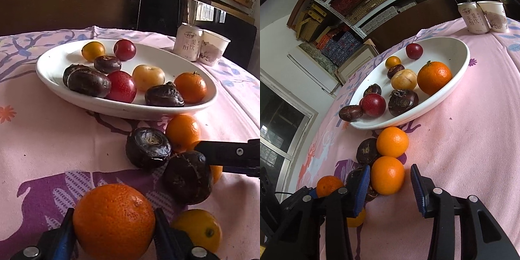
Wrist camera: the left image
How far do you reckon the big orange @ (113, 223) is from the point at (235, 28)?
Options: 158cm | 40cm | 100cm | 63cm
158cm
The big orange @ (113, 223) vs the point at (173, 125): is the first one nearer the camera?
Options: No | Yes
Yes
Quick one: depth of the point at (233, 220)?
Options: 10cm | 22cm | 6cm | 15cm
15cm
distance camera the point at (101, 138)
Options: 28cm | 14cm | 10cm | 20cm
20cm
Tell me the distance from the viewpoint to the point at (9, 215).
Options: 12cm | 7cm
12cm
